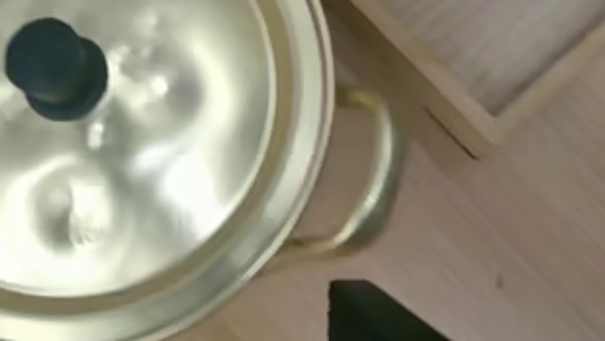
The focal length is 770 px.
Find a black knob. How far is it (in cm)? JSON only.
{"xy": [57, 67], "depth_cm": 21.6}
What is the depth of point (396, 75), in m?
0.31
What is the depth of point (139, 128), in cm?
23.6
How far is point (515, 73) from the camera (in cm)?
29.9
